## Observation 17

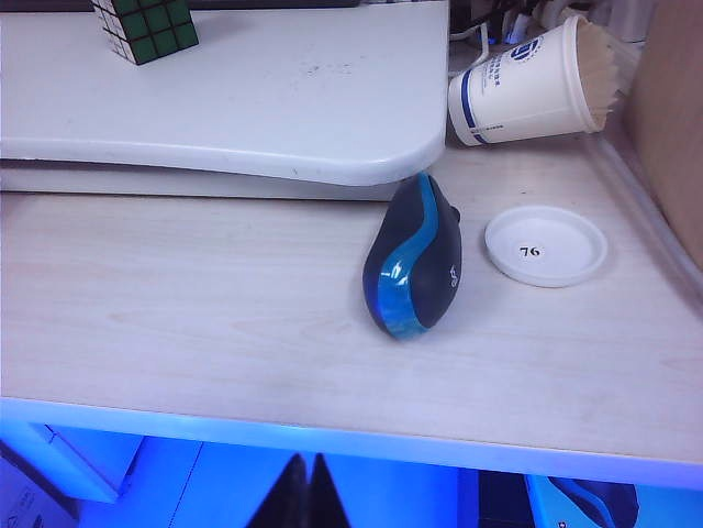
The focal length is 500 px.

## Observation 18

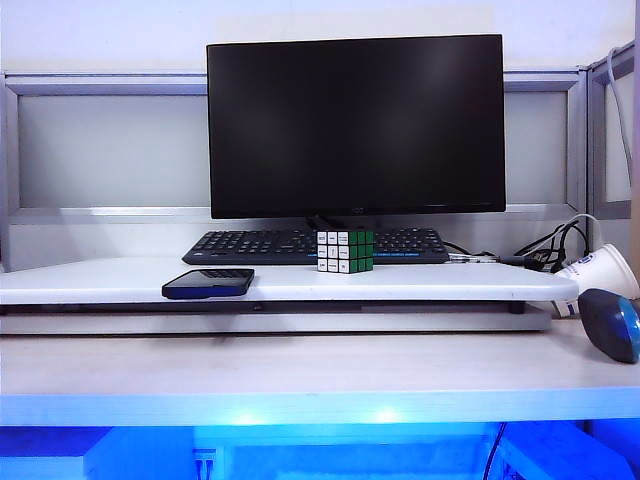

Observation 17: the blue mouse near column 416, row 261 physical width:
46 millimeters
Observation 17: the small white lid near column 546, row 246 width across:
70 millimeters
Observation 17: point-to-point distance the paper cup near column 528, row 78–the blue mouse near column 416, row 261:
171 millimeters
